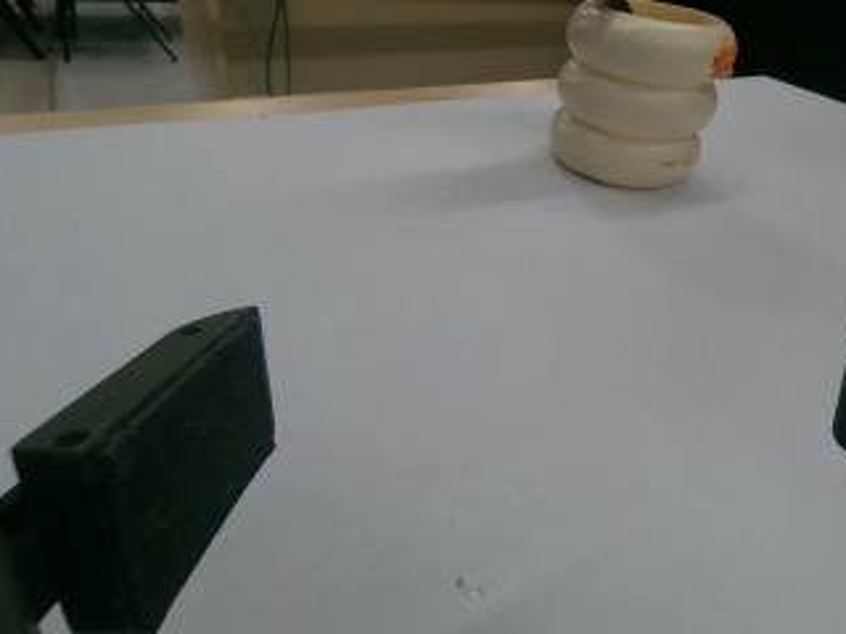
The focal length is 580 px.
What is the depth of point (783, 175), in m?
0.431
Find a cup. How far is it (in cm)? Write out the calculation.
Location: (641, 101)
Opposite edges: (558, 81), (714, 107)
Apparent size = sqrt((714 - 558)**2 + (107 - 81)**2) = 158 px
Actual size ~ 9.8 cm
Distance = focal length * actual size / apparent size = 580 * 9.8 / 158 = 36.0 cm
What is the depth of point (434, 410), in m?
0.203
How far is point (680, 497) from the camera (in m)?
0.185
